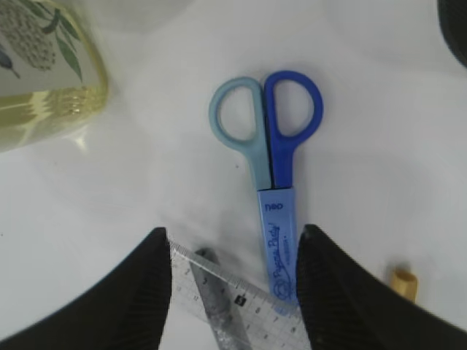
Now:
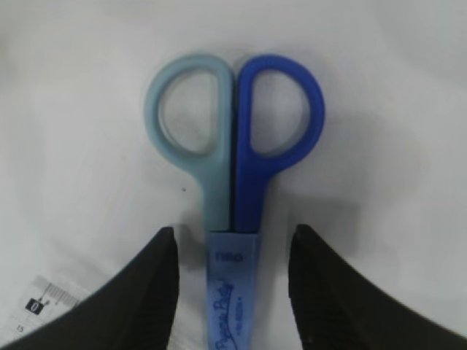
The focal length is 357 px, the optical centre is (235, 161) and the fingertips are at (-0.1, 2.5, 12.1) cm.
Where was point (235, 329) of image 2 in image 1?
[285, 261]
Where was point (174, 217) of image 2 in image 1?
[232, 186]
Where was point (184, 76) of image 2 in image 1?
[231, 92]
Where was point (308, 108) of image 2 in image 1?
[311, 101]
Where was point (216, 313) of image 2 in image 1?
[270, 250]
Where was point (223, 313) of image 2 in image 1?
[275, 249]
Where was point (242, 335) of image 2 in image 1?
[291, 264]
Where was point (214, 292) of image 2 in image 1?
[267, 234]
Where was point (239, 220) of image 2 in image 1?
[277, 180]
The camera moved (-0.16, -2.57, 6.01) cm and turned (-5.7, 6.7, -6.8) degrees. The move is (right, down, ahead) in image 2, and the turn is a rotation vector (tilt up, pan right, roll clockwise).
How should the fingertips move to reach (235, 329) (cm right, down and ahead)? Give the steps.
In image 1: (285, 261)
Lens distortion: small
With the camera's turn undone = (285, 261) rotated by (5.7, -6.7, 6.8) degrees = (233, 226)
Parallax in y = 226 − 329 = -103 px
Pixels from centre = 226 − 161 = 65 px
Depth = (focal length × move down − pixels from centre × move ahead) / parallax = (357 × (-2.57) − 65 × 6.01) / (-103) = (-917.49 − 390.65) / (-103) = -1308.14 / (-103) = 12.7 cm
Right of the camera = (x − centre x) × depth / focal length = (235 − 235) × 12.7 / 357 = 0.0 cm
Down from the camera = (y − centre y) × depth / focal length = (329 − 161) × 12.7 / 357 = 6.0 cm
Offset = (right, down, depth) − fingertips = (0.0, 6.0, 12.7) − (-0.1, 2.5, 12.1) = (0.1, 3.5, 0.6) cm
Between the fingers? no
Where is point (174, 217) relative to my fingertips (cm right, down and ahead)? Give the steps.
In image 1: (232, 186)
Lens distortion: small
With the camera's turn undone = (232, 186) rotated by (5.7, -6.7, 6.8) degrees = (189, 148)
Parallax in y = 148 − 217 = -69 px
Pixels from centre = 148 − 161 = -13 px
Depth = (focal length × move down − pixels from centre × move ahead) / parallax = (357 × (-2.57) − (-13) × 6.01) / (-69) = (-917.49 − (-78.13)) / (-69) = -839.36 / (-69) = 12.2 cm
Right of the camera = (x − centre x) × depth / focal length = (174 − 235) × 12.2 / 357 = -2.1 cm
Down from the camera = (y − centre y) × depth / focal length = (217 − 161) × 12.2 / 357 = 1.9 cm
Offset = (right, down, depth) − fingertips = (-2.1, 1.9, 12.2) − (-0.1, 2.5, 12.1) = (-2.0, -0.6, 0.1) cm
Between the fingers? yes
